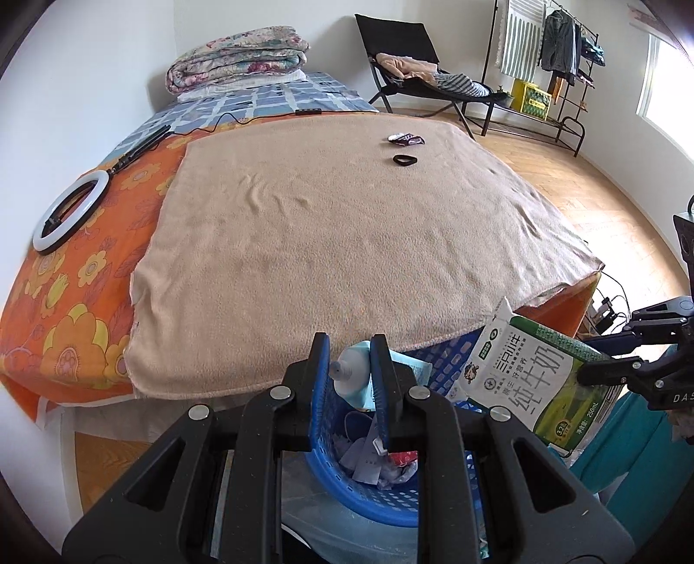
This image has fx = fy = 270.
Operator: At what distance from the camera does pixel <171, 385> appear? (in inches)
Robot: Close to 7 inches.
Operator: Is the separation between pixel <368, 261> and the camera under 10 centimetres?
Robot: nope
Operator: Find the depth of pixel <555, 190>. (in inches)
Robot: Roughly 45 inches.
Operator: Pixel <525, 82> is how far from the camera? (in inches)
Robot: Approximately 52 inches.
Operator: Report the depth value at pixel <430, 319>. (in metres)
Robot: I'd say 0.23 metres.
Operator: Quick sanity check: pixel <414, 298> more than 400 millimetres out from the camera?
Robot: nope
